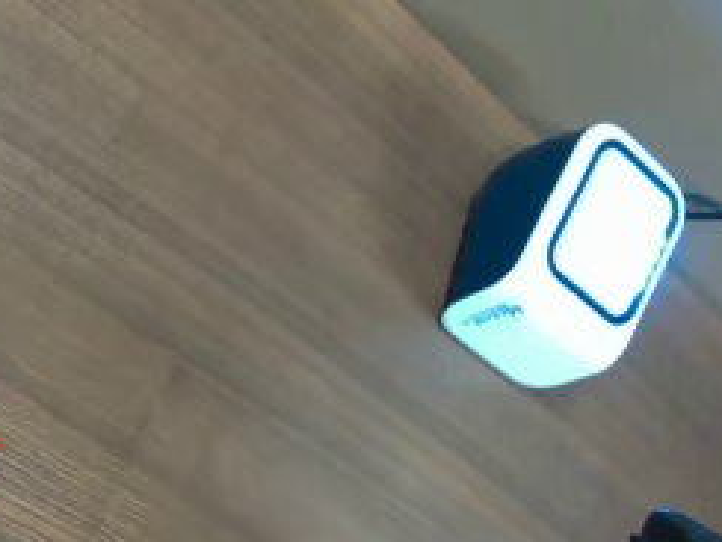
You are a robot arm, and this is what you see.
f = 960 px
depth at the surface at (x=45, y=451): 14.6 inches
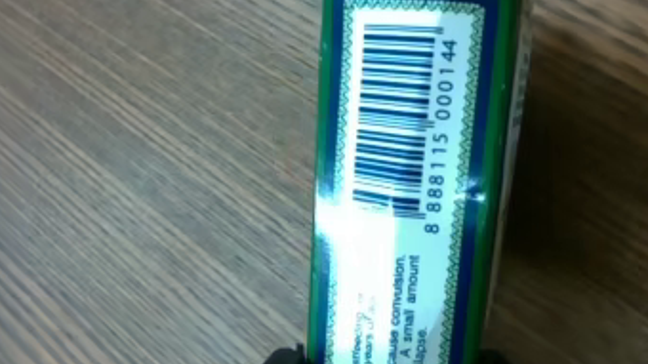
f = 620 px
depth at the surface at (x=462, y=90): 2.8 inches
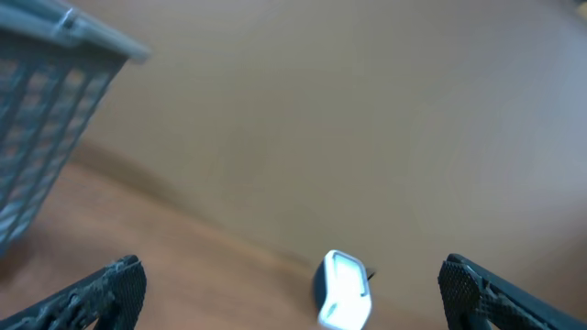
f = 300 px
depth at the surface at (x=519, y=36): 23.8 inches
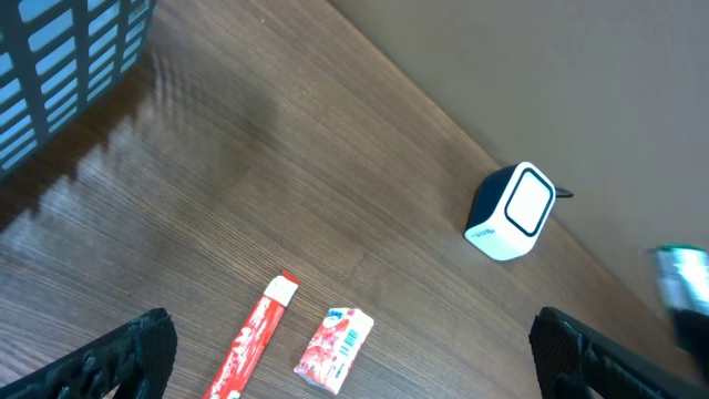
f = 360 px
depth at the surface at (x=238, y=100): 15.6 inches
